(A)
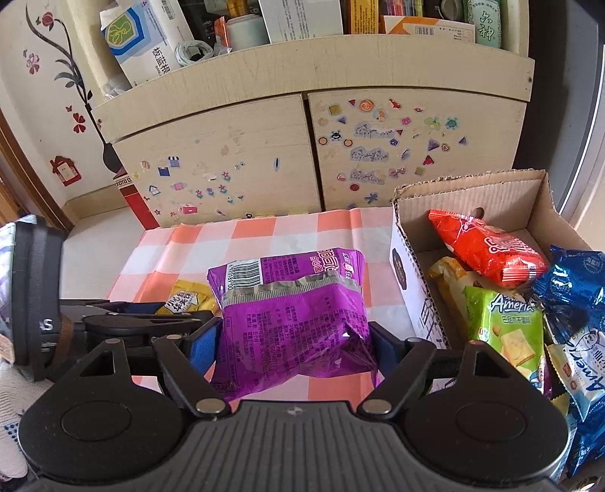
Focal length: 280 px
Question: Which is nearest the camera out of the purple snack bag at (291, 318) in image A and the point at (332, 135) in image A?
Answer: The purple snack bag at (291, 318) in image A.

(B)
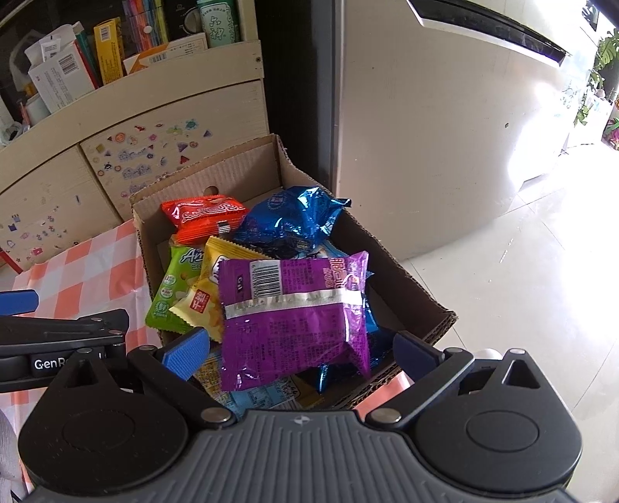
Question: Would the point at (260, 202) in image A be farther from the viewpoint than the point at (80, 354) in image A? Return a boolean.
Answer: True

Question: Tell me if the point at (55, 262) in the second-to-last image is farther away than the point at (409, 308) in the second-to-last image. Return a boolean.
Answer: False

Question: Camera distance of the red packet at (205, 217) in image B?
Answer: 25.6 cm.

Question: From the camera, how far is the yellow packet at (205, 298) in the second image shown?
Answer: 20.1 cm.

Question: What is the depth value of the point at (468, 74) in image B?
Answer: 28.6 cm.

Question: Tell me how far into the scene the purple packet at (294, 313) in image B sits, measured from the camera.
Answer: 17.6 cm.

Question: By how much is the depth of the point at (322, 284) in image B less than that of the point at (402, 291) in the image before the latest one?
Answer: 5.9 cm.

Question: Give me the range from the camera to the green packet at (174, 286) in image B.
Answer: 22.1 cm.

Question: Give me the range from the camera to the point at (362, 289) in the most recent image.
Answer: 19.7 cm.

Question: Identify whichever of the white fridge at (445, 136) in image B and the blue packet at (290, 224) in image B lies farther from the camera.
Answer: The white fridge.

